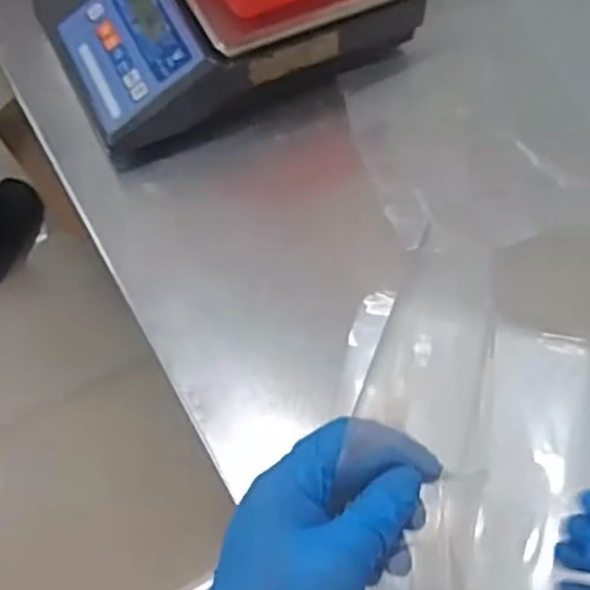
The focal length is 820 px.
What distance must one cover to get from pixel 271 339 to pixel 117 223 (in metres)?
0.179

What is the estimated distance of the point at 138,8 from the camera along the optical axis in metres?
0.758

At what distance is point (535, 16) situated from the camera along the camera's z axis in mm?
853

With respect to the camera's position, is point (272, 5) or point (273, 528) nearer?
point (273, 528)

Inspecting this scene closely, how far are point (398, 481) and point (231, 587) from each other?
0.088 metres

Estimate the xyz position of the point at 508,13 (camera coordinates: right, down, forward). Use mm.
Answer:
(219, -290, 860)

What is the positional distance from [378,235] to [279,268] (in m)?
0.090

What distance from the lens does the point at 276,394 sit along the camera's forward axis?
644 millimetres

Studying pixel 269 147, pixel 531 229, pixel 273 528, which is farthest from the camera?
pixel 269 147

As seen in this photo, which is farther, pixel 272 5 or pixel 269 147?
pixel 269 147

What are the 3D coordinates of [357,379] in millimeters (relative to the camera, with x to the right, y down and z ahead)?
(48, 67, 636)

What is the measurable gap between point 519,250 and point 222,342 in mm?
259

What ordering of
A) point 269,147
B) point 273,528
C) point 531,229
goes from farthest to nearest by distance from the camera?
point 269,147 → point 531,229 → point 273,528

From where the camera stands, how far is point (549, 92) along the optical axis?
0.796 meters

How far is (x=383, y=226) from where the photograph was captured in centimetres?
71.1

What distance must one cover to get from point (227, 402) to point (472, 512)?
7.99 inches

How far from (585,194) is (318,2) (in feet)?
0.937

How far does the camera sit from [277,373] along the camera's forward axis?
0.657m

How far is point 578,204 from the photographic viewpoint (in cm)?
71.2

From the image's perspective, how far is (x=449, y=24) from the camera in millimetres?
851

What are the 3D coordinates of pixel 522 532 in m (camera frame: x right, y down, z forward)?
(0.155, 0.163, 0.559)

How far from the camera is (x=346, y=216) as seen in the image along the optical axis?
72.3 cm
